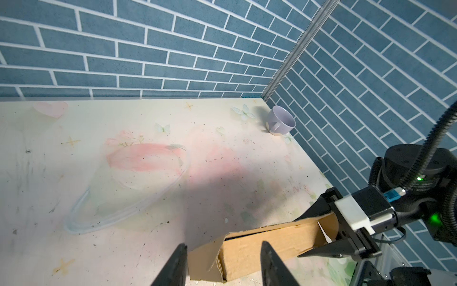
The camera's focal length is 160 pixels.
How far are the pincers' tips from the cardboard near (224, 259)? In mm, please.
115 millimetres
